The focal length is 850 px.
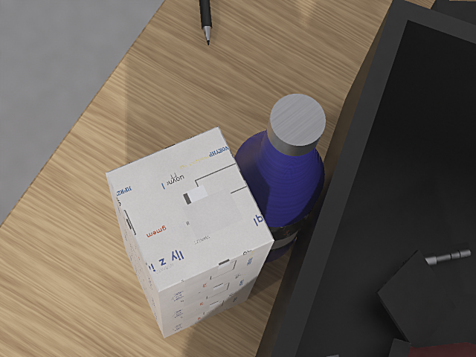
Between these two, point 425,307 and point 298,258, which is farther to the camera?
point 425,307

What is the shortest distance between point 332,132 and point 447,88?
121 millimetres

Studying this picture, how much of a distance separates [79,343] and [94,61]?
1.083 m

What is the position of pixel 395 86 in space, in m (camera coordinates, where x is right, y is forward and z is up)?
(0.118, 0.636, 0.069)

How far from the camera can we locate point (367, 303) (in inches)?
25.96

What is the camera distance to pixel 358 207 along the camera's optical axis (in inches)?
26.87

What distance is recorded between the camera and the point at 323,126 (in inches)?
17.93

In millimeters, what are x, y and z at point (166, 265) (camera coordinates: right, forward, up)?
(-38, 457, -47)

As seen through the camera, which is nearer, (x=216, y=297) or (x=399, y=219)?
(x=216, y=297)

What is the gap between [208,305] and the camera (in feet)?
1.923

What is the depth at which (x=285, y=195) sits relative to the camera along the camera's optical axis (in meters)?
0.516

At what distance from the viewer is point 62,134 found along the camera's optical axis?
1602mm

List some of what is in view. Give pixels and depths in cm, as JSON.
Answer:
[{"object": "bottle", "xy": [285, 168], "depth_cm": 48.7}]

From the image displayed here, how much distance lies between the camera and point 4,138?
159.1 cm

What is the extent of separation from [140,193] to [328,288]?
24.2 centimetres

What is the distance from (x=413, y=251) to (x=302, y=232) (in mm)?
109

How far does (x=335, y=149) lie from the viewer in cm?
58.0

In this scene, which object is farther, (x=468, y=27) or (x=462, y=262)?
(x=462, y=262)
